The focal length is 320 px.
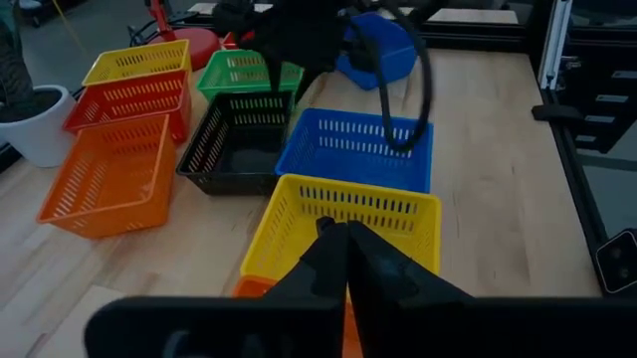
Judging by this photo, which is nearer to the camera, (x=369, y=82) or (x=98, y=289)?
(x=98, y=289)

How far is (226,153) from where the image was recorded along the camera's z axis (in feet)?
1.488

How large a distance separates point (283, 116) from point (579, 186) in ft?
1.293

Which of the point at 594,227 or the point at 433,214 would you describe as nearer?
the point at 433,214

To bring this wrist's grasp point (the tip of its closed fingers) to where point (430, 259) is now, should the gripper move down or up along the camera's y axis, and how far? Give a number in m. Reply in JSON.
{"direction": "down", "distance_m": 0.043}

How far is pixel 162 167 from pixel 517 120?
49.6cm

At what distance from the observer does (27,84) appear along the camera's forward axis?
419 mm

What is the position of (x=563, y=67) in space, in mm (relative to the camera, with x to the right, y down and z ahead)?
(484, -231, 636)

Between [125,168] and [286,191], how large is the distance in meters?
0.264

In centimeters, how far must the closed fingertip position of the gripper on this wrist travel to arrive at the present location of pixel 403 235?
23.9

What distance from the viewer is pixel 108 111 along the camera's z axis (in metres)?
0.525

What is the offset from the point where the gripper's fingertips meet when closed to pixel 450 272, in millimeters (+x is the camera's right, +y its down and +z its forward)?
(116, 69, 204)

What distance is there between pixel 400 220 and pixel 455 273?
7.4 cm

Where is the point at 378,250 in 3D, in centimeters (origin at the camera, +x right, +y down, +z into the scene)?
(1.4, 1.7, 8.0)

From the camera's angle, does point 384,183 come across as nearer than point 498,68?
Yes

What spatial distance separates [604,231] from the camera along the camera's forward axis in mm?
331

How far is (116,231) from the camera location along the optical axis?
35.8cm

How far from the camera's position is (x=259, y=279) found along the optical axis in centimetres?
25.1

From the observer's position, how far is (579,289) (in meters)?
0.297

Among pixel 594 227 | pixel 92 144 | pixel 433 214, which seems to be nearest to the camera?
pixel 433 214

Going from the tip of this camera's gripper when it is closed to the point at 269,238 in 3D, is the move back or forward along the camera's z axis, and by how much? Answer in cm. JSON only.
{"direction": "forward", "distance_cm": 18.9}

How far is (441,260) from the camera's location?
325 millimetres

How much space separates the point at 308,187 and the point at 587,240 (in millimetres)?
294

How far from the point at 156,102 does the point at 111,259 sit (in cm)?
29.3

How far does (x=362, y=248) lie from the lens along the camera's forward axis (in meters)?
0.082

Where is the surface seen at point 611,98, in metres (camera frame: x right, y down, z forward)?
(0.602, -0.174, 0.661)

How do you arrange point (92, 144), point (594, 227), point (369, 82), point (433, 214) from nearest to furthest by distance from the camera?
1. point (433, 214)
2. point (594, 227)
3. point (92, 144)
4. point (369, 82)
